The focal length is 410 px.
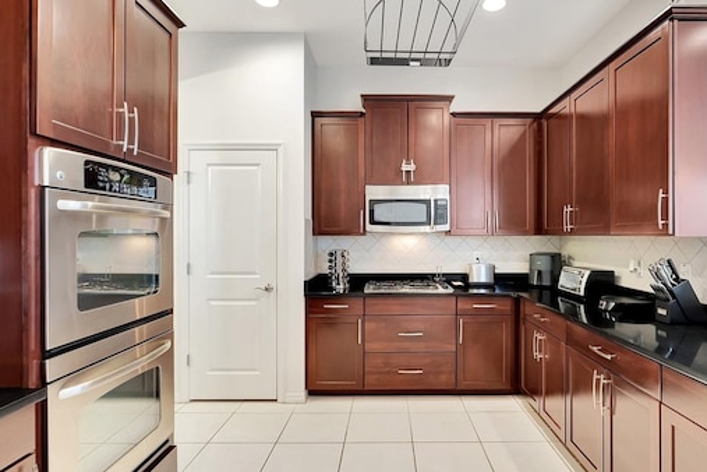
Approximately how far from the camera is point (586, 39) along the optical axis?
3300mm

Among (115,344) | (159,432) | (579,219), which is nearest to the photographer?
(115,344)

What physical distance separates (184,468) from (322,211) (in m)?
2.15

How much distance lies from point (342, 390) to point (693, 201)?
9.07 feet

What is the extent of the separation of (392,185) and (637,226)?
6.63ft

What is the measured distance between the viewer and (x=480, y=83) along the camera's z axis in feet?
13.2

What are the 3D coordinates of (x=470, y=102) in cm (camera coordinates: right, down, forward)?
(118, -133, 402)

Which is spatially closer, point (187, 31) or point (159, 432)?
point (159, 432)

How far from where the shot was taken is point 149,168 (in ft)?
6.51

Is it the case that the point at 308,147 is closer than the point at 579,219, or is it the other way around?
the point at 579,219

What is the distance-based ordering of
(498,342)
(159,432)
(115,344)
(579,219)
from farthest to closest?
(498,342) > (579,219) > (159,432) > (115,344)

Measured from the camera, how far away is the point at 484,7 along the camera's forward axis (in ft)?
9.52

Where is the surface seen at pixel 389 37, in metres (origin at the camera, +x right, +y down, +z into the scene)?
(0.32, -1.69, 3.49)

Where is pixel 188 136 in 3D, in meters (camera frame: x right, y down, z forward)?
(-1.33, -0.81, 3.49)

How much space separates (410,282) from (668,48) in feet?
8.73

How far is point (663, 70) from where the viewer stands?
6.07ft

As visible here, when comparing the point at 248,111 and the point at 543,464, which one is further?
the point at 248,111

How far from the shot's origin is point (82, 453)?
1523 mm

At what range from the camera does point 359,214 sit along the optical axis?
3.72 metres

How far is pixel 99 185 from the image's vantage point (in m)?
1.59

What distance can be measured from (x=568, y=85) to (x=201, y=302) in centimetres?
383

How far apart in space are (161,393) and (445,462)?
1636mm

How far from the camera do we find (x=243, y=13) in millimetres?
3156
